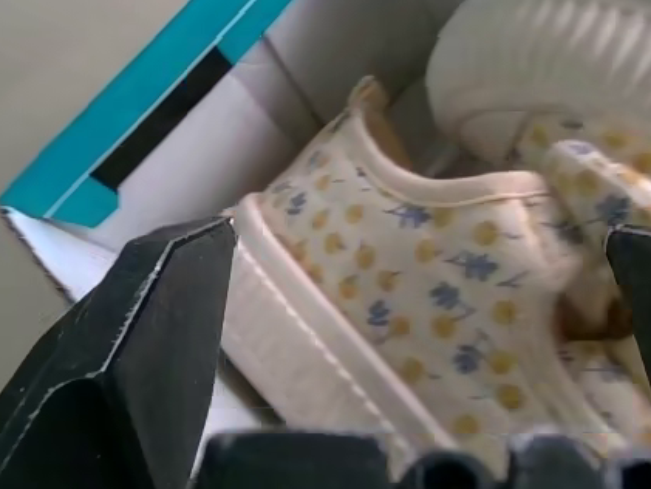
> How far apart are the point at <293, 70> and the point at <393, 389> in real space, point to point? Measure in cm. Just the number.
8.8
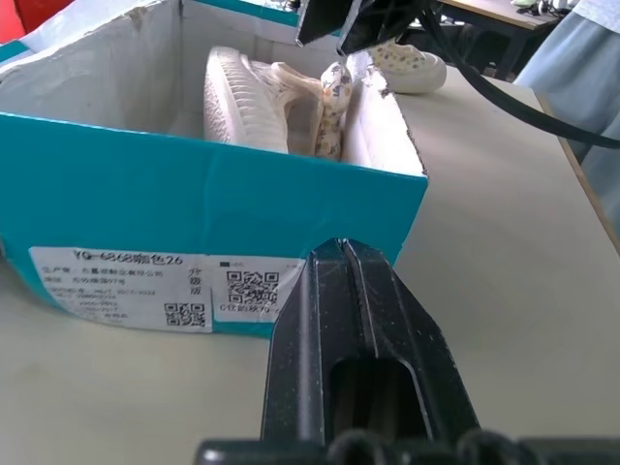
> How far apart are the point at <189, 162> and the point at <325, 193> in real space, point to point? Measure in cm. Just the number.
3.7
